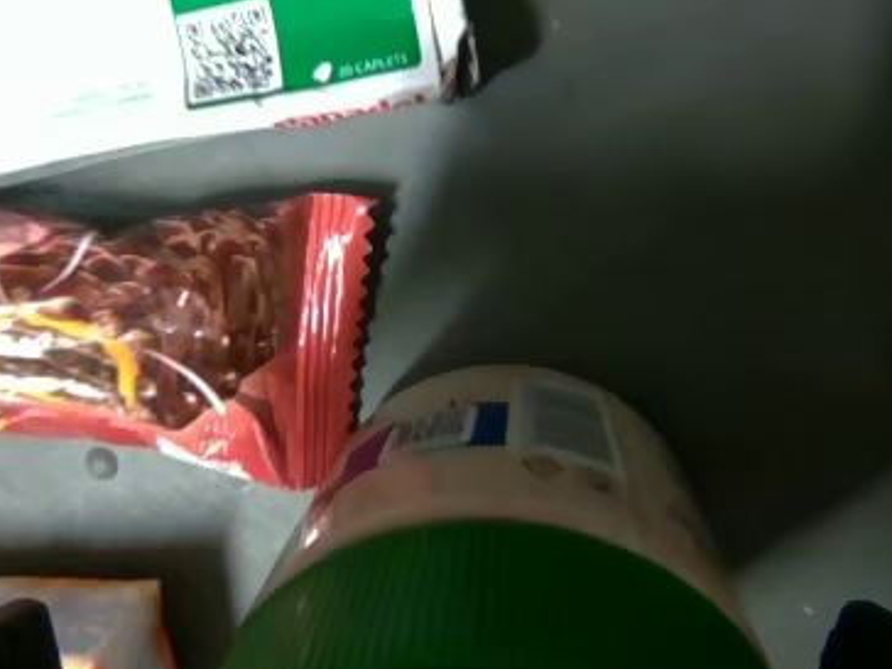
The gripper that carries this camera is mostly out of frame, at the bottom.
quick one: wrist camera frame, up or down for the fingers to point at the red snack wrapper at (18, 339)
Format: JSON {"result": "up"}
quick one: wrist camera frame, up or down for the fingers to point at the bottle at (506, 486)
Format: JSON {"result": "up"}
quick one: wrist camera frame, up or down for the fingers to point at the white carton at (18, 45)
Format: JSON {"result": "up"}
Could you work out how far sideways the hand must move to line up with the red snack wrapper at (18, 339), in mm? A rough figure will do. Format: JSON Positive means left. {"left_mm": 66}
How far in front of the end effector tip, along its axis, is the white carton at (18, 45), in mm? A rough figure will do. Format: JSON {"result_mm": 51}
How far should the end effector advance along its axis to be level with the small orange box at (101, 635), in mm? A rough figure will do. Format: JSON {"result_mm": 33}
